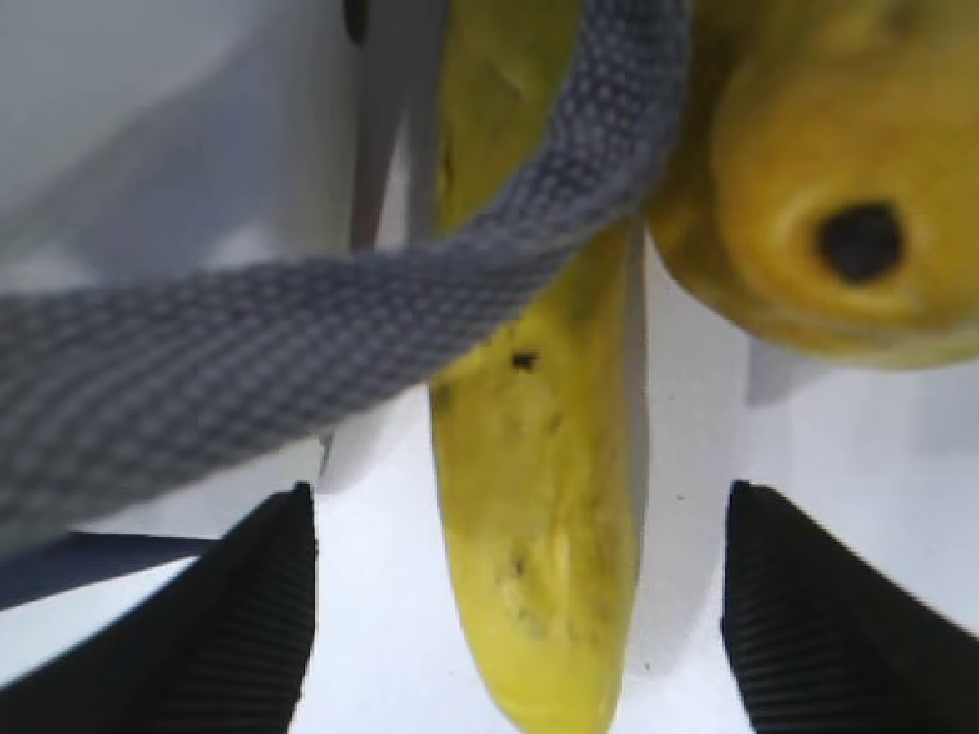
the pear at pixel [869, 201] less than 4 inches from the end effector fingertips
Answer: yes
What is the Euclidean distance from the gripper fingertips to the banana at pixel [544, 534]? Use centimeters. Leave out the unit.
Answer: 0.5
